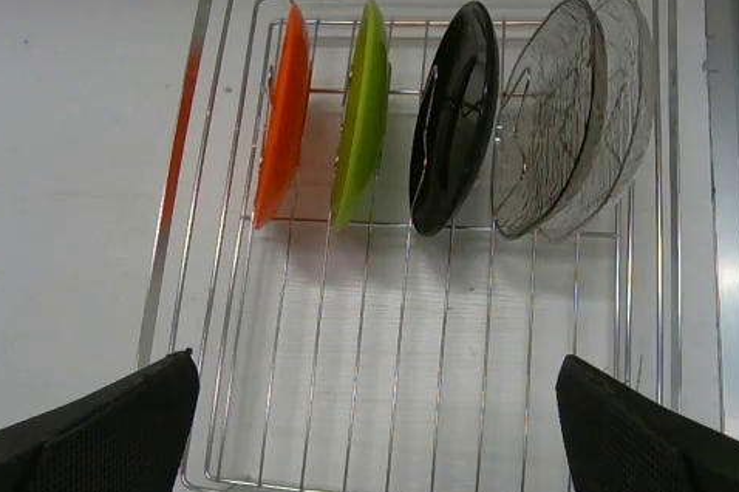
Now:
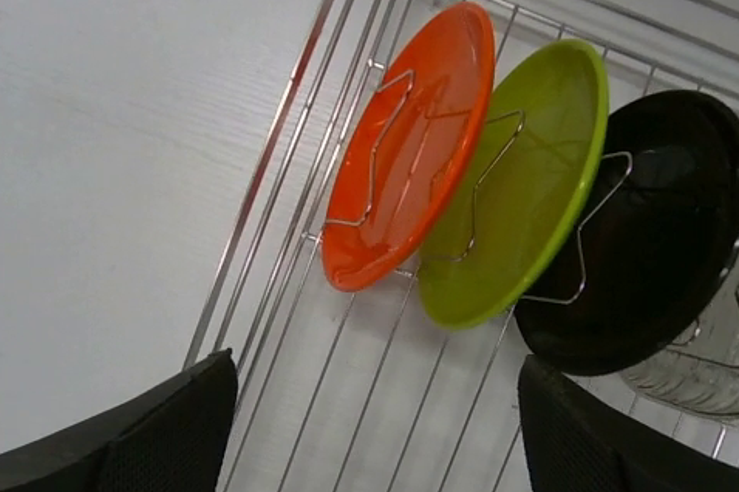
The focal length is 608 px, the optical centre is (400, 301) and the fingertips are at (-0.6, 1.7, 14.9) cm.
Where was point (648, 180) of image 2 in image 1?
[460, 92]
